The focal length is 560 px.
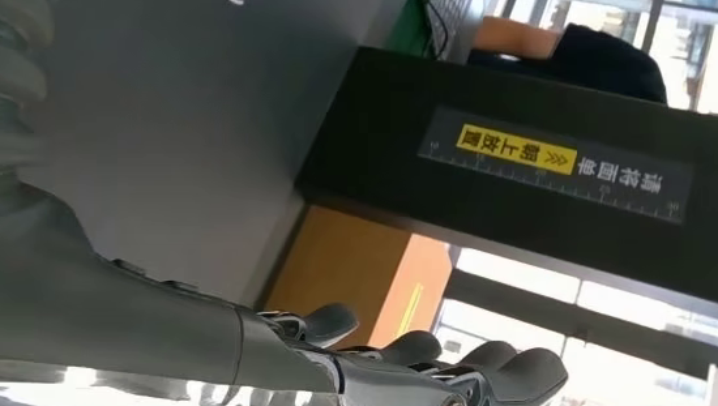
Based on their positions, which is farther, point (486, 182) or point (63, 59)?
point (486, 182)

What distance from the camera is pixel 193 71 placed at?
1.059ft

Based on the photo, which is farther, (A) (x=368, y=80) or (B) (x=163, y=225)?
(A) (x=368, y=80)

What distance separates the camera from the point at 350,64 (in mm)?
481

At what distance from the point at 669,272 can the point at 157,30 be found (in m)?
0.34

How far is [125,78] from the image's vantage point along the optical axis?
283 millimetres

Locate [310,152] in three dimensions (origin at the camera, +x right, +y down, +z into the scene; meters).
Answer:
(-0.038, -0.041, 0.465)

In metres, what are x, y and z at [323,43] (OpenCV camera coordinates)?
(-0.026, -0.122, 0.437)

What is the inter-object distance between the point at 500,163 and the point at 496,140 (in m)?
0.02

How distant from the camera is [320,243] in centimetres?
48.4

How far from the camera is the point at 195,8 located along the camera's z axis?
1.011 feet

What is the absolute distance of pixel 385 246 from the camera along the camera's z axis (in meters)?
0.48

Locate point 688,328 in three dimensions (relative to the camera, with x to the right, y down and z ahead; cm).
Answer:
(154.2, 58.9, 247.0)

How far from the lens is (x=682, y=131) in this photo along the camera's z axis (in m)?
0.38

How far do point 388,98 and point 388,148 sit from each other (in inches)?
1.73

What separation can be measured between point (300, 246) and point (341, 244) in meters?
0.04

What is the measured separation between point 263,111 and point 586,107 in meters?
0.24

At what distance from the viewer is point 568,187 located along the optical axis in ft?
1.29

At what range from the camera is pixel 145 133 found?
1.000ft

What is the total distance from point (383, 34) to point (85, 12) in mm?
323
